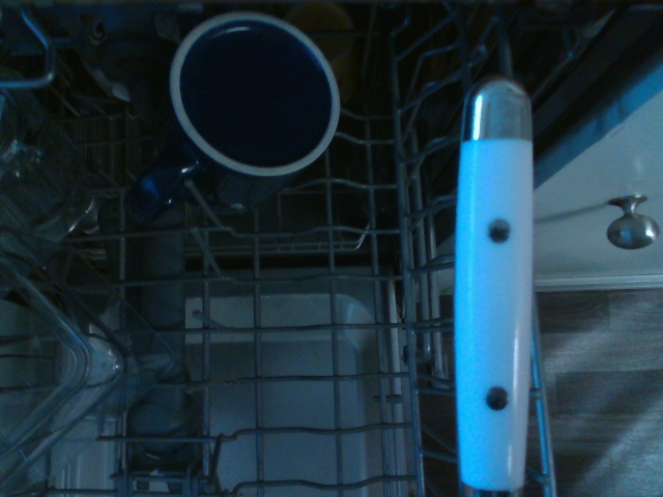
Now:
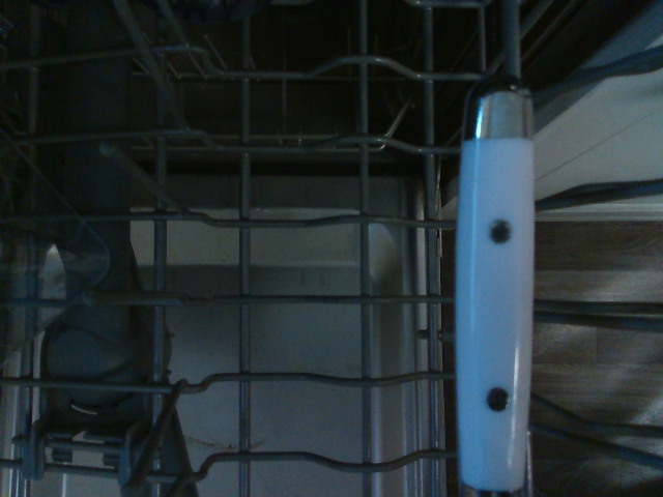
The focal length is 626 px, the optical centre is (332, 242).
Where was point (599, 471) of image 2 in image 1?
out of view
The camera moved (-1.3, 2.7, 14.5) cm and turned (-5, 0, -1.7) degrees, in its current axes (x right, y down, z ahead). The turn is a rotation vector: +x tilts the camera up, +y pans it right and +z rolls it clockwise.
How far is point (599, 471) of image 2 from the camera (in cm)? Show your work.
In image 1: out of view, so can't triangulate
Depth ≈ 83.0 cm
